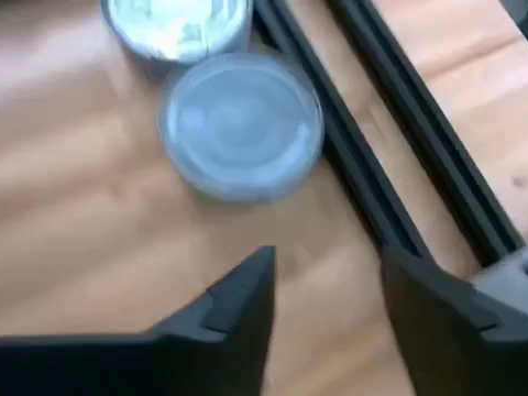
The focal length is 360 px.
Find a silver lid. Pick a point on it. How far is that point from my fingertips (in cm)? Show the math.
Where the fingertips would meet: pixel (335, 259), depth ~ 10.9 cm
Silver lid: pixel (179, 31), depth ~ 19.2 cm
Forward = object depth - fingertip depth = 19.2 - 10.9 = 8.3 cm
Right of the fingertips ~ -7.6 cm
Down from the fingertips ~ -10.9 cm
Distance = sqrt(forward**2 + right**2 + down**2) = sqrt(8.3**2 + (-7.6)**2 + (-10.9)**2) = 15.7 cm
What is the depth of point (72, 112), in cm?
21.1
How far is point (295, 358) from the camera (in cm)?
19.4
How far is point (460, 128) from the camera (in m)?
0.237
